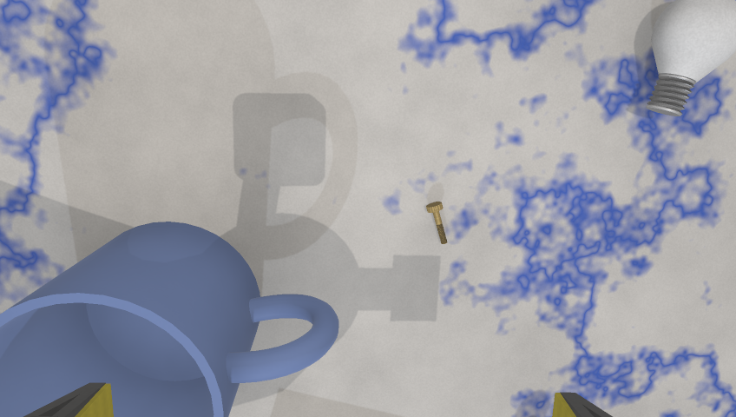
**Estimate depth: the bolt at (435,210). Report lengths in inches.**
8.4 inches

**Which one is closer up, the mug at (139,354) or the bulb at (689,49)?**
the bulb

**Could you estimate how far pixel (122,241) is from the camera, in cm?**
18.8 centimetres

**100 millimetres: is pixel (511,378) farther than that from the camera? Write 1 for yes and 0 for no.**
1

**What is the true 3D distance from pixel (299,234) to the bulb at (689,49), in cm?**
17.3 centimetres

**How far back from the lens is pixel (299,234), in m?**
0.219 metres

